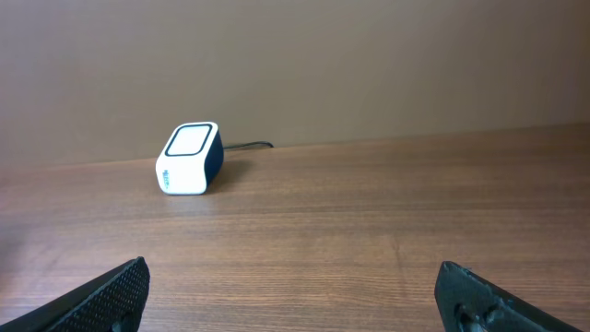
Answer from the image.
From the lens, the point at (456, 108) is about 56.3 centimetres away.
Looking through the camera, the point at (480, 143) is about 53.1 centimetres away.
Measured from the camera, the point at (41, 256) is 40.7 centimetres away.
